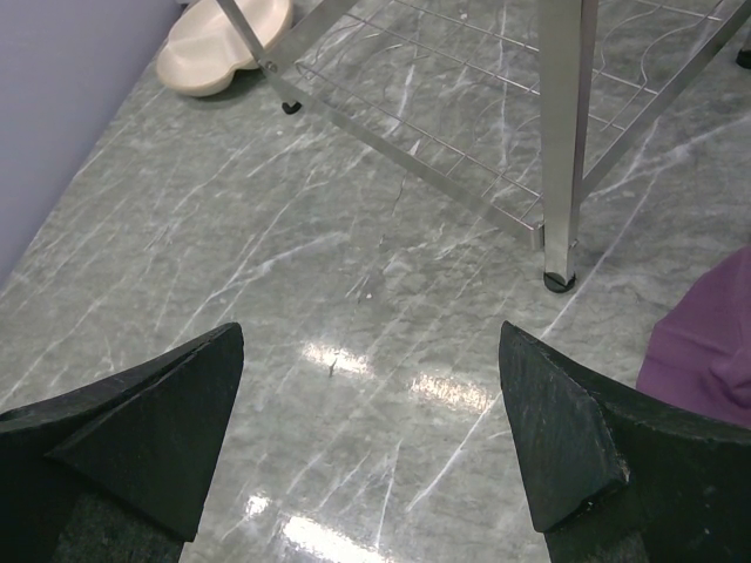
How far must the fingertips go to be at the purple cloth seen at (697,363)? Reply in plain English. The purple cloth seen at (697,363) is 0.255 m away.
